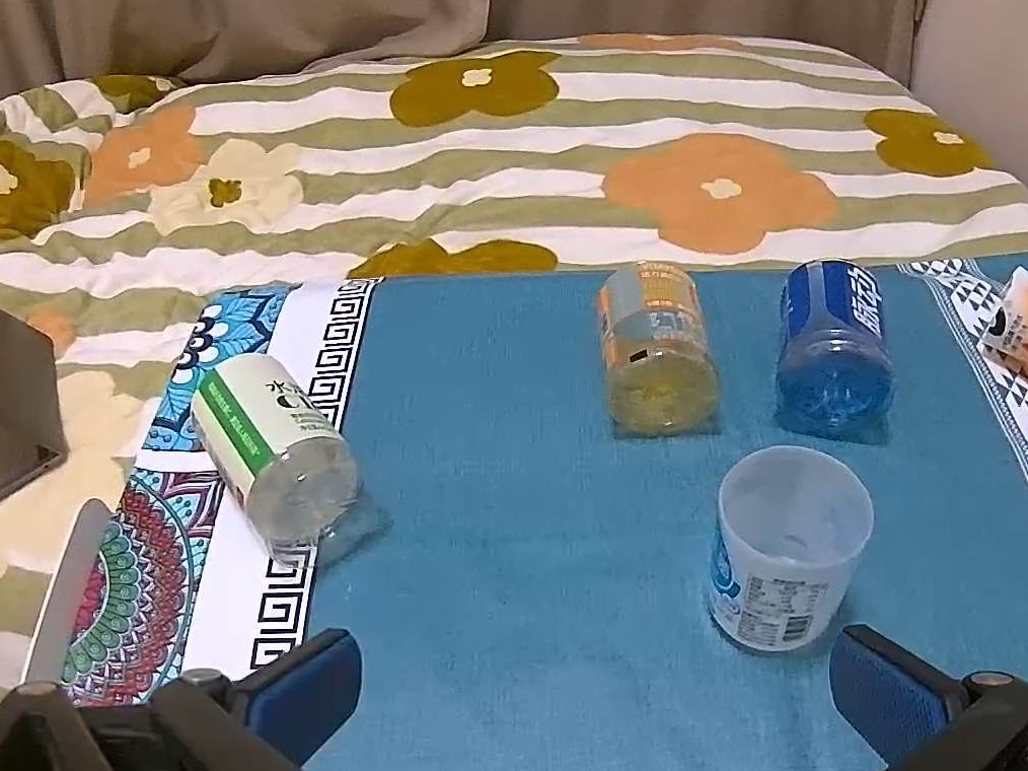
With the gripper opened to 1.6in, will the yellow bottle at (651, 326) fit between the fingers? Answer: No
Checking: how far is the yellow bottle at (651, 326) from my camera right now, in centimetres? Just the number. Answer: 37.3
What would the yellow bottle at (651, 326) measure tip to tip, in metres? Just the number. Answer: 0.094
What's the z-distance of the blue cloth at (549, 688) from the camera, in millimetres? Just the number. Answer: 315
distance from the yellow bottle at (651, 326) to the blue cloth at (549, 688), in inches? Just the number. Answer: 7.1
